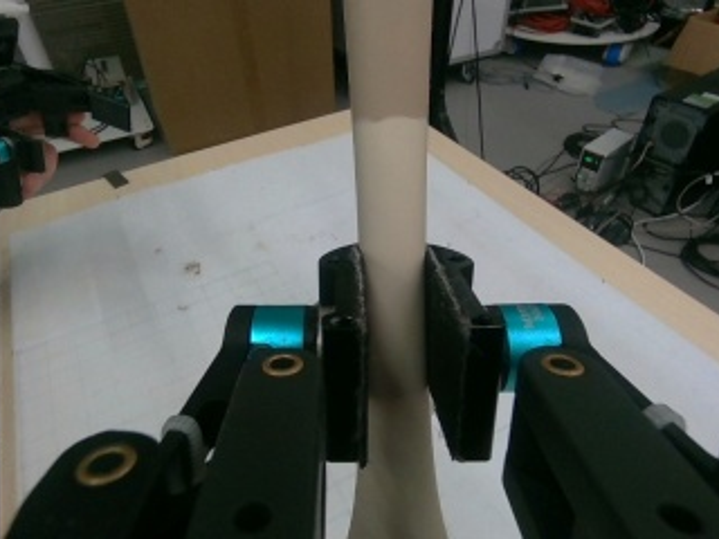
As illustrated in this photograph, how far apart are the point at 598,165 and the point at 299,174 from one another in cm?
137.2

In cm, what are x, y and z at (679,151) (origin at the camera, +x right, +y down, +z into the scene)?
(96.3, -35.6, 149.8)

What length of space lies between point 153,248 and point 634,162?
1.60 metres

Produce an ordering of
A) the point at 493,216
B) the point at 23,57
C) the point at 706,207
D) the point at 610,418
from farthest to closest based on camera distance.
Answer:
1. the point at 23,57
2. the point at 706,207
3. the point at 493,216
4. the point at 610,418

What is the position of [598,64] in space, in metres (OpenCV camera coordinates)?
(1.299, -1.120, 2.690)

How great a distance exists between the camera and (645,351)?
15.99 inches

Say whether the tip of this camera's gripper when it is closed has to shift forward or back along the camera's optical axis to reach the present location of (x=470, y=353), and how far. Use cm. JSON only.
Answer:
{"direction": "back", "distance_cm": 3.8}

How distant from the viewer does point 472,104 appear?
2.36 meters

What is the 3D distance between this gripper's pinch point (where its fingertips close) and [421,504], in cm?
5.4

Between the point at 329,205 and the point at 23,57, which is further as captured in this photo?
the point at 23,57

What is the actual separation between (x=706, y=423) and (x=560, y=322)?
368 mm

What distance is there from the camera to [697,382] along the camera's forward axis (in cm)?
38.3

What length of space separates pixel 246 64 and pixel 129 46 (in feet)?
2.66

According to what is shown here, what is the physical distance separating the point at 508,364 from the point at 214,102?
2.06 m

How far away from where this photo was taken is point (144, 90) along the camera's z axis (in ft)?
7.21

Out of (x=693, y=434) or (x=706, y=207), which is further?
(x=706, y=207)

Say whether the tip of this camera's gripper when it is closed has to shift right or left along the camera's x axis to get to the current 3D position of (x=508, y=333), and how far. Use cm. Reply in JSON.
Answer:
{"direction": "right", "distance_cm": 1.8}

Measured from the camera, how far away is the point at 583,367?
6.7cm

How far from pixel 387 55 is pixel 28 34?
7.573 feet

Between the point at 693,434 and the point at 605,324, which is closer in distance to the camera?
the point at 693,434

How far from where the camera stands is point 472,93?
2460 mm

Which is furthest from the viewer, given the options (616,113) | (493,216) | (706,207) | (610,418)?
(616,113)

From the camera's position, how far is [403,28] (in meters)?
0.08

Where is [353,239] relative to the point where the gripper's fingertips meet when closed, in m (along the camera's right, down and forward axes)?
(-0.011, -0.039, 0.409)

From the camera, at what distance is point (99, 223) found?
551 millimetres

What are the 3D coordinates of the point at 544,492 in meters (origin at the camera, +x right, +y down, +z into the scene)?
(0.024, 0.029, 0.065)

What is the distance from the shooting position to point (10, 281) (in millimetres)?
483
